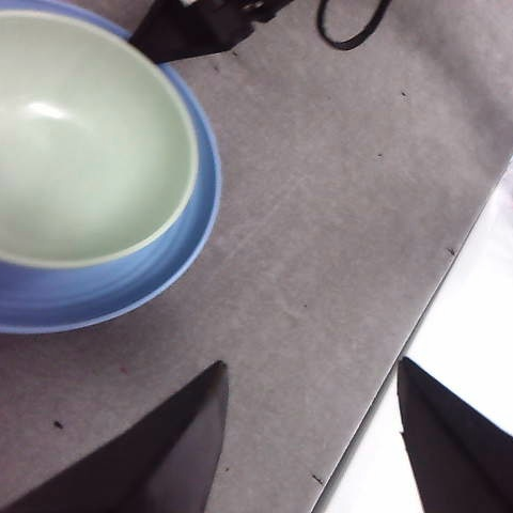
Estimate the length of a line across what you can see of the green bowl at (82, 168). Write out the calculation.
True size ≈ 13.3 cm
Opposite edges: (81, 21), (81, 266)
Apparent size = 266 - 21 = 245 px
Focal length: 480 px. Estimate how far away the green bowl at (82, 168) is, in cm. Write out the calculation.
Distance = focal length × true size / apparent size = 480 × 13.3 / 245 = 26.1 cm
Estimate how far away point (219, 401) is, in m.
0.111
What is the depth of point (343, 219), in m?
0.394
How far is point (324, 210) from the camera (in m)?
0.389
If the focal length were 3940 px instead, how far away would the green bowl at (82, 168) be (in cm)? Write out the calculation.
Distance = focal length × true size / apparent size = 3940 × 13.3 / 245 = 213.9 cm
